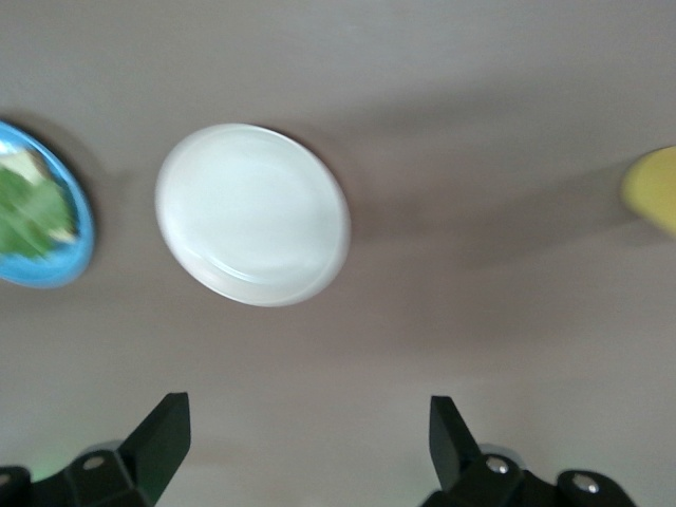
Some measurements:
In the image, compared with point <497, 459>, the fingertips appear higher.
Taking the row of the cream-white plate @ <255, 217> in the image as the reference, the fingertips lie below it.
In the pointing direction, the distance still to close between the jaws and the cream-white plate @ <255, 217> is 29 cm.
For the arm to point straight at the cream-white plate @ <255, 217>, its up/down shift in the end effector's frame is 7 cm up.
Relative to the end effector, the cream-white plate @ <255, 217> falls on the left.
